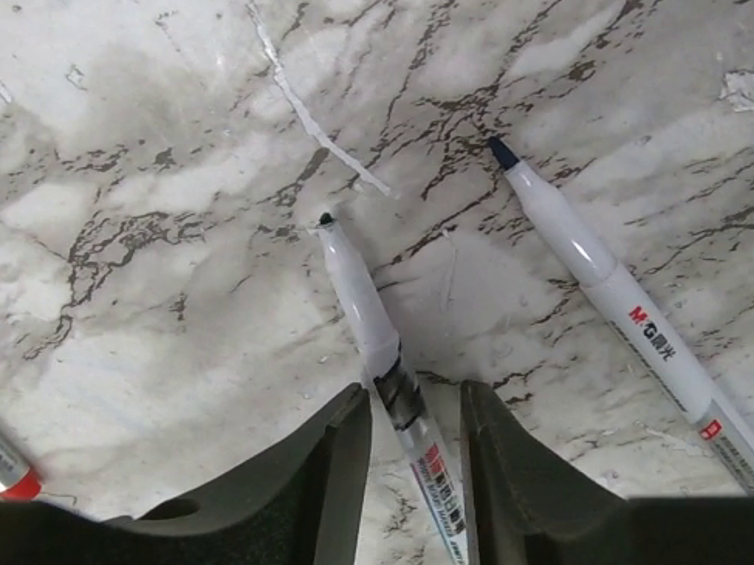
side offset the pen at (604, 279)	right: 4 centimetres
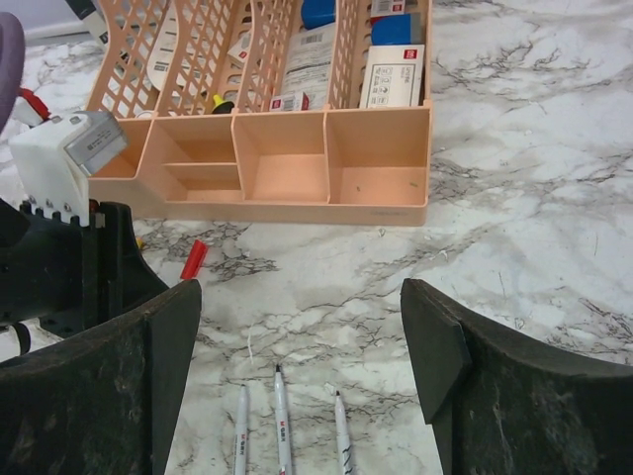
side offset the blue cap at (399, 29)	right: 10 centimetres
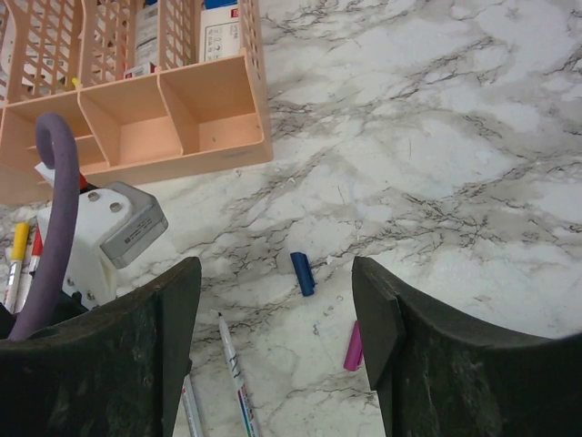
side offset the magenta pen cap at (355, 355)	right: 6 centimetres
